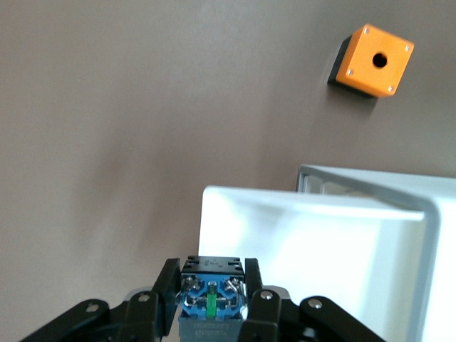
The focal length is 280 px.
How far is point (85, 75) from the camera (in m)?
0.412
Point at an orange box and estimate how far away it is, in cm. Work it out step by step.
Pixel: (372, 58)
Opposite edges: (340, 50), (402, 75)
Size in pixels = sqrt((402 - 340)^2 + (75 - 50)^2) = 67 px
Actual size: about 9.6 cm
Distance = focal length * actual size / size in pixels = 280 * 9.6 / 67 = 40.1 cm
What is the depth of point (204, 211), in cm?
23.2
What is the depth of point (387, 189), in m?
0.229
